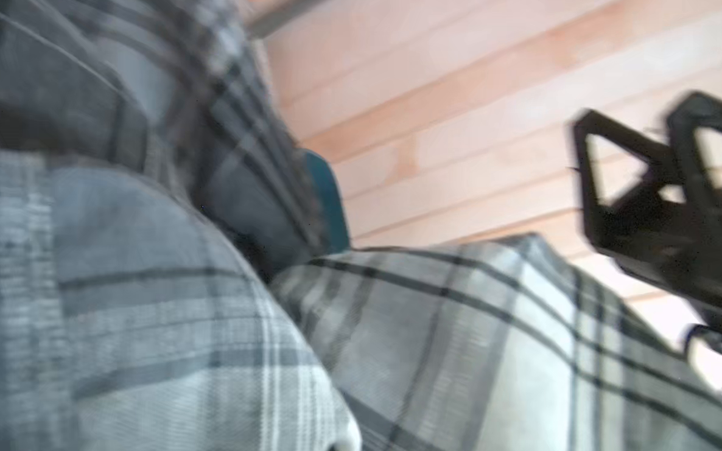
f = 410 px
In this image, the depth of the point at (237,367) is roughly 65 mm.
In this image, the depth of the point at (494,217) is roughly 673 mm.
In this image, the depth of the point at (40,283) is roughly 47 mm.
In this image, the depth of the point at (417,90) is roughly 691 mm.
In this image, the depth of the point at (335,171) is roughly 724 mm.
